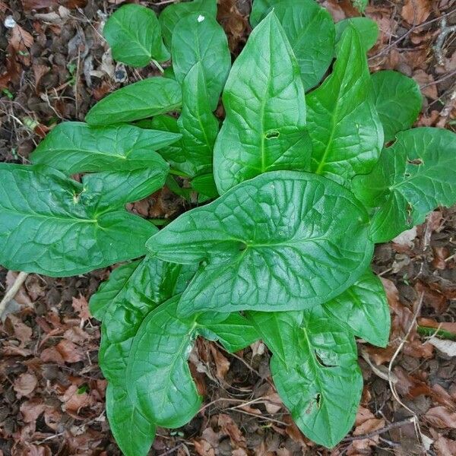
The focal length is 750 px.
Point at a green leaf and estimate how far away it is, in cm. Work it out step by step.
Location: (269, 244)
Edges: (156, 256), (368, 227)
Size in the image = √((368 - 156)² + (256 - 227)²) = 214 px
Physical size ≈ 15.8 cm
Distance = focal length × physical size / size in the image = 750 × 15.8 / 214 = 55.4 cm
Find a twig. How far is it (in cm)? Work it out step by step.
Location: (391, 371)
Edges: (421, 444), (422, 292)
Size in the image = √((422 - 421)² + (444 - 292)²) = 152 px
Physical size ≈ 13.9 cm
Distance = focal length × physical size / size in the image = 750 × 13.9 / 152 = 68.6 cm
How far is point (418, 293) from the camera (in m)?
0.698
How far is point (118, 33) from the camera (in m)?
0.666
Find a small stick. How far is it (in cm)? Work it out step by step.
Location: (381, 430)
Edges: (343, 441), (414, 419)
Size in the image = √((414 - 343)² + (441 - 419)²) = 74 px
Physical size ≈ 6.8 cm
Distance = focal length × physical size / size in the image = 750 × 6.8 / 74 = 68.9 cm
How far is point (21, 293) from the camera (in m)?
0.740
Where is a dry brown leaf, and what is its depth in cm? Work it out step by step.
Location: (231, 430)
Edges: (220, 413), (243, 447)
Size in the image = √((243 - 220)² + (447 - 413)²) = 41 px
Physical size ≈ 3.8 cm
Distance = focal length × physical size / size in the image = 750 × 3.8 / 41 = 69.5 cm
